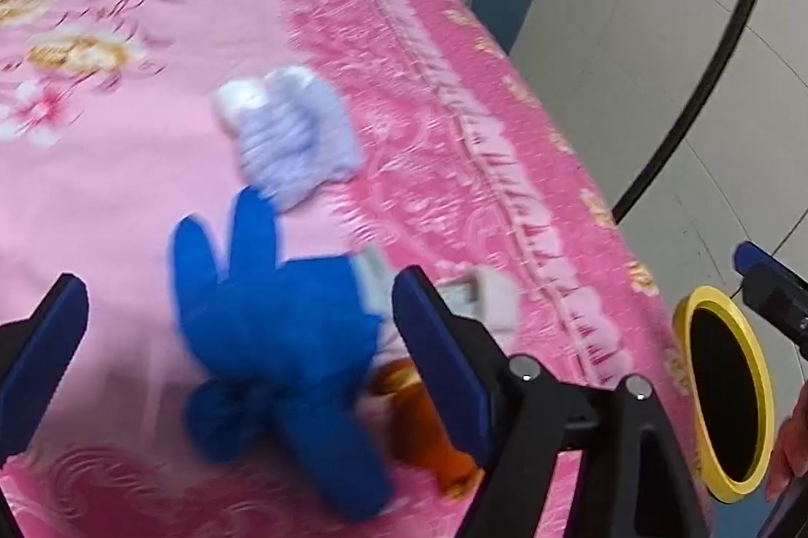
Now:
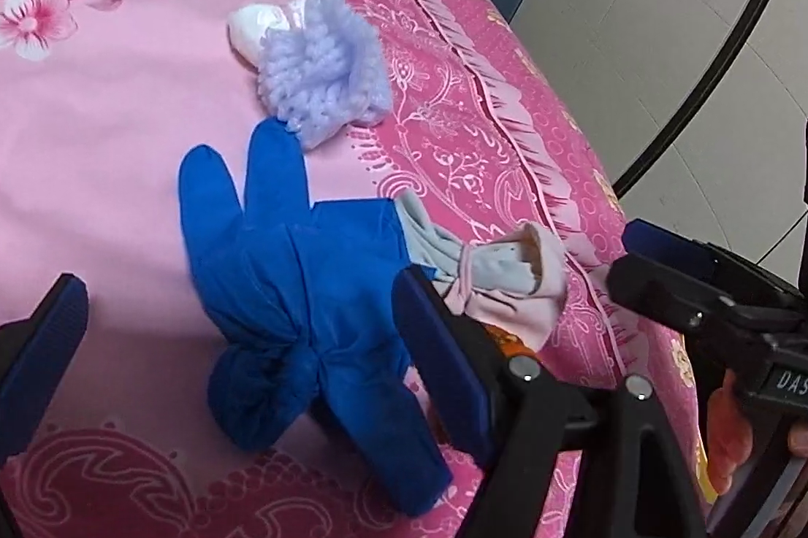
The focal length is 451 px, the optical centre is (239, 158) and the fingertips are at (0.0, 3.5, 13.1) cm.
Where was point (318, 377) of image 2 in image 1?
[273, 407]
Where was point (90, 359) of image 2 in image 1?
[98, 392]
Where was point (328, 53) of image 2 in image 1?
[292, 129]
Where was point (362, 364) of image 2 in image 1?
[312, 396]
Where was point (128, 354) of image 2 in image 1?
[128, 389]
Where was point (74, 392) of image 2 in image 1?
[86, 418]
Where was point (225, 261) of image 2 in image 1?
[207, 313]
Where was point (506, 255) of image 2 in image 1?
[455, 297]
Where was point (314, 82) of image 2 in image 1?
[284, 153]
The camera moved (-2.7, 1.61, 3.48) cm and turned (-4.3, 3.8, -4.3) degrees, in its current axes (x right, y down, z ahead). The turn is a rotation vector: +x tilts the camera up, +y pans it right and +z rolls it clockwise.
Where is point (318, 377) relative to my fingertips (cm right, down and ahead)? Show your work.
Same point in image 1: (273, 407)
Lens distortion: large, but it has little effect on this depth
With the camera's turn undone = (273, 407) rotated by (4.3, -3.8, 4.3) degrees = (226, 365)
Shift in x = 226 − 318 = -92 px
Pixels from centre = 226 − 239 = -13 px
Depth = (focal length × move right − pixels from centre × move ahead) / shift = (451 × (-2.7) − (-13) × 3.48) / (-92) = (-1217.7 − (-45.24)) / (-92) = -1172.46 / (-92) = 12.7 cm
Right of the camera ≈ 2.5 cm
Down from the camera ≈ 6.8 cm
From the fingertips = (right, down, depth) − fingertips = (2.5, 6.8, 12.7) − (0.0, 3.5, 13.1) = (2.5, 3.3, -0.4) cm
If I closed now, would that point be between the fingertips? no
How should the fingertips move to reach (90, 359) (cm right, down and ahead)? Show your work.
Same point in image 1: (98, 392)
Lens distortion: too large to triangulate
Depth ≈ 12.3 cm
Right of the camera ≈ -4.5 cm
Down from the camera ≈ 6.2 cm
From the fingertips = (right, down, depth) − fingertips = (-4.5, 6.2, 12.3) − (0.0, 3.5, 13.1) = (-4.5, 2.7, -0.8) cm
If I closed now, would that point be between the fingertips? no
